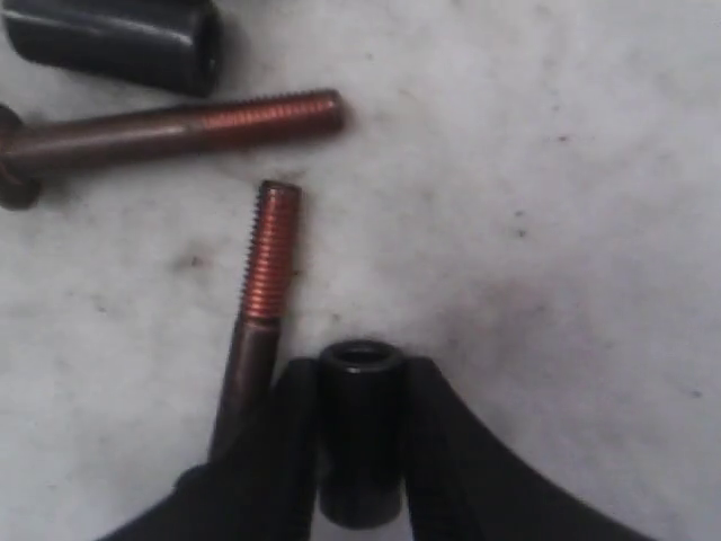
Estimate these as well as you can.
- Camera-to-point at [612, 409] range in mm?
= 119
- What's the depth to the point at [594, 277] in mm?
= 114
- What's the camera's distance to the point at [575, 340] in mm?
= 116
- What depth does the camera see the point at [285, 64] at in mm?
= 106
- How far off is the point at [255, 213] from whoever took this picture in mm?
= 107
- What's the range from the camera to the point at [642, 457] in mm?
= 121
